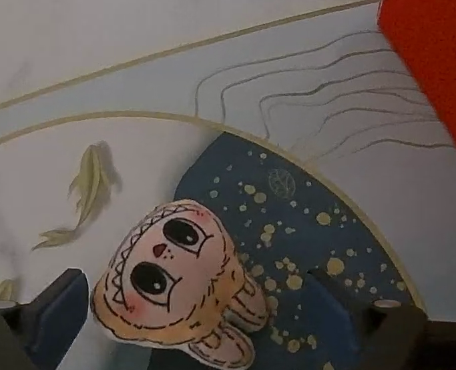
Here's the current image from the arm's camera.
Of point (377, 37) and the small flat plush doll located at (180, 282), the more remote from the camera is point (377, 37).
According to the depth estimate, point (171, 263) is 0.149 m from the camera.
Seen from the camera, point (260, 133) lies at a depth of 0.211 m.
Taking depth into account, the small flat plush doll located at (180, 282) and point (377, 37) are 0.167 m apart.
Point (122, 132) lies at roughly 0.212 m from the camera.
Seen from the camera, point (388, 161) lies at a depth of 0.205 m.
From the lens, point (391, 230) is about 0.190 m away.
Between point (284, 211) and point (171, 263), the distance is 0.061 m.
